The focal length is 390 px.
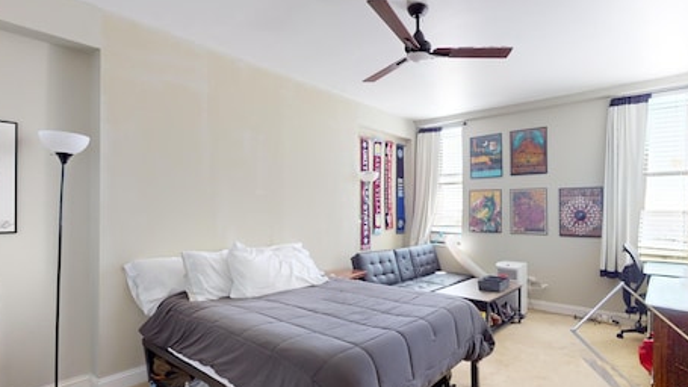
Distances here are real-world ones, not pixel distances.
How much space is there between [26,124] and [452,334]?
3.18 metres

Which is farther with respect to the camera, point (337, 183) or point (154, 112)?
point (337, 183)

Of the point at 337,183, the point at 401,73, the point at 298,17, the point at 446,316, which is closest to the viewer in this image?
the point at 446,316

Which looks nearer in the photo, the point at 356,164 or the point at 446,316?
the point at 446,316

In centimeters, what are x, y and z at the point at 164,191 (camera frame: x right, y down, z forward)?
(-146, -1, 327)

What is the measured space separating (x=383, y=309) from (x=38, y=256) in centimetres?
242

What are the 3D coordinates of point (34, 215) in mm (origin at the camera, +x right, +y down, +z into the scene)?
(-2134, 158, 2817)

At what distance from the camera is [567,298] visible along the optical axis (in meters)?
4.62

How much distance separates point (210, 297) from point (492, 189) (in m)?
3.98

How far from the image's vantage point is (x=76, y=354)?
291cm

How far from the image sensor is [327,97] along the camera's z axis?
471 centimetres

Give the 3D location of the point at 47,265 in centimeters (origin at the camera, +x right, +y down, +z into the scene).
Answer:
(-208, 51, 286)

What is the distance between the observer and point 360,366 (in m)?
1.77

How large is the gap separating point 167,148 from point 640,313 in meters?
4.80

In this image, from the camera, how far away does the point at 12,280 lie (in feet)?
8.90

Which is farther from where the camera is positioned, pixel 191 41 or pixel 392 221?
pixel 392 221

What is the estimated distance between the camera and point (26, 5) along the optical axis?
2673mm

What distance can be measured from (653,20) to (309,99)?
10.4 ft

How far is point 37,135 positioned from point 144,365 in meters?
1.85

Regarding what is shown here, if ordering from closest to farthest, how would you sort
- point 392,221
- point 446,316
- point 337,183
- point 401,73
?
point 446,316, point 401,73, point 337,183, point 392,221

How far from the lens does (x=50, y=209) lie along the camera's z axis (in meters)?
2.88

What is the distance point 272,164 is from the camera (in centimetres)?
407

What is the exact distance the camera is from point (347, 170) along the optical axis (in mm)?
4972
